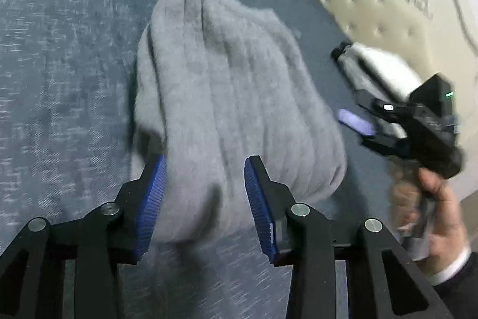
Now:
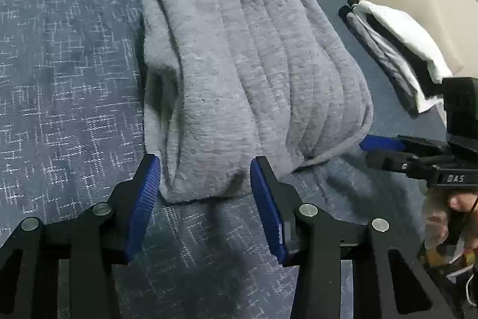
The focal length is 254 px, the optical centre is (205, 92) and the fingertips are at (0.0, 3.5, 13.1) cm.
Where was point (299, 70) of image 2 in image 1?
[273, 139]
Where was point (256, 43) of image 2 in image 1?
[238, 109]
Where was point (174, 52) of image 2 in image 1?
[161, 117]
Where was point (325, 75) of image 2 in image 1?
[298, 143]
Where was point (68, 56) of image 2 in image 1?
[65, 97]
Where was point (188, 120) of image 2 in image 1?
[169, 179]
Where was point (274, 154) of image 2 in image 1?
[242, 210]
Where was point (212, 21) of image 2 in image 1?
[200, 84]
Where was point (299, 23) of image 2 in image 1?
[280, 92]
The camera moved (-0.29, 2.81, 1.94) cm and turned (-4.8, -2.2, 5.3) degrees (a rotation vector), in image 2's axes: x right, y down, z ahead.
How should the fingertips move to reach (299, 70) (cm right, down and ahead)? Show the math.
Match in image 1: (273, 139)
Lens distortion: small
Without the rotation = (273, 139) rotated by (4.8, 2.2, -5.3) degrees = (286, 111)
Parallax in y = 111 - 70 = 41 px
Pixels from centre = 111 - 92 = 19 px
Depth = (focal length * move down - pixels from centre * move ahead) / parallax = (254 * 2.81 - 19 * 1.94) / 41 = (713.74 - 36.86) / 41 = 676.88 / 41 = 16.5 cm
Right of the camera ~ 6.4 cm
Down from the camera ~ -1.5 cm
From the fingertips = (right, down, depth) - fingertips = (6.4, -1.5, 16.5) - (0.0, 3.5, 13.1) = (6.4, -5.0, 3.4) cm
Would closing now pinch that exact spot? no
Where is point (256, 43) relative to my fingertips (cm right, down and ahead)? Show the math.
Match in image 1: (238, 109)
Lens distortion: small
Without the rotation = (238, 109) rotated by (4.8, 2.2, -5.3) degrees = (248, 84)
Parallax in y = 84 - 43 = 41 px
Pixels from centre = 84 - 92 = -8 px
Depth = (focal length * move down - pixels from centre * move ahead) / parallax = (254 * 2.81 - (-8) * 1.94) / 41 = (713.74 - (-15.52)) / 41 = 729.26 / 41 = 17.8 cm
Right of the camera = (x - centre x) * depth / focal length = (256 - 205) * 17.8 / 254 = 3.6 cm
Down from the camera = (y - centre y) * depth / focal length = (43 - 92) * 17.8 / 254 = -3.4 cm
From the fingertips = (right, down, depth) - fingertips = (3.6, -3.4, 17.8) - (0.0, 3.5, 13.1) = (3.6, -6.9, 4.7) cm
Would closing now pinch that exact spot? no
